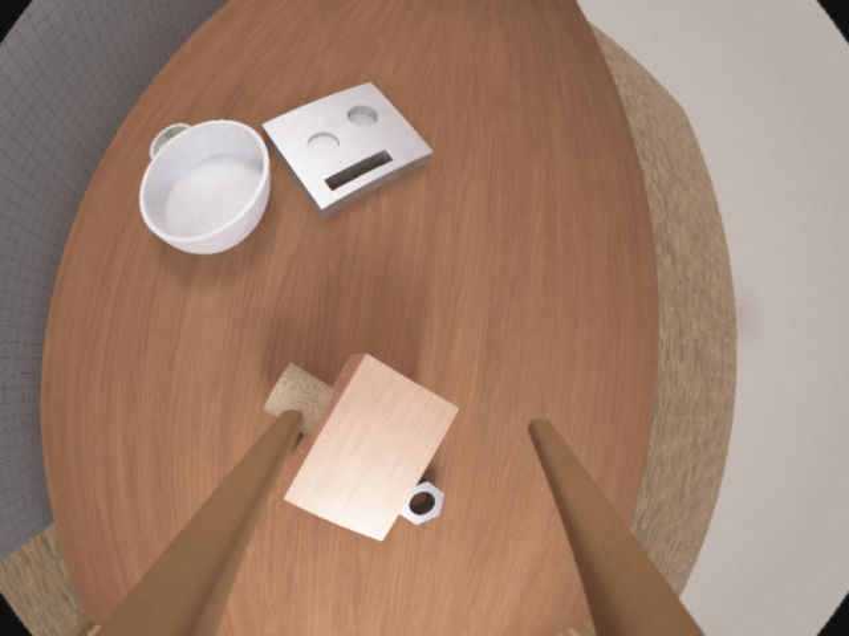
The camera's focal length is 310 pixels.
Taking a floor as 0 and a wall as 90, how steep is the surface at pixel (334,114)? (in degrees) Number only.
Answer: 0
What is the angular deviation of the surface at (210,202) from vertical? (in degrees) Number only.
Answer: 90
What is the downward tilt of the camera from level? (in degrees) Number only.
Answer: 69
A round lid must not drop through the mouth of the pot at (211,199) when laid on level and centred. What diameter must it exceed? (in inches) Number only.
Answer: 4.2
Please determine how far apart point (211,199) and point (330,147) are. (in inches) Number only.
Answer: 4.8
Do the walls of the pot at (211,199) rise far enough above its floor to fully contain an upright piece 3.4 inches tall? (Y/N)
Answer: N
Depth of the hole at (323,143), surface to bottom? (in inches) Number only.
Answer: 0.3
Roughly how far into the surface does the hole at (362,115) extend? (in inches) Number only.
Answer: 0.5
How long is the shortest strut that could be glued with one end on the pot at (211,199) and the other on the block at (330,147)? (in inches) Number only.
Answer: 0.6
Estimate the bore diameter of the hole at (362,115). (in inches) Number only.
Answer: 1.2
